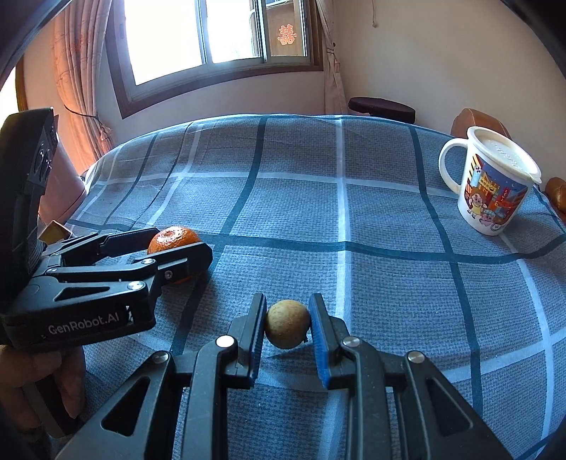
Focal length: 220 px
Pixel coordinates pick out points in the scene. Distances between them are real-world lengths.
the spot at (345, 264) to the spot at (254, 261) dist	7 centimeters
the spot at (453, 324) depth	11 centimeters
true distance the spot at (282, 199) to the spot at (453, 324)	20 centimeters
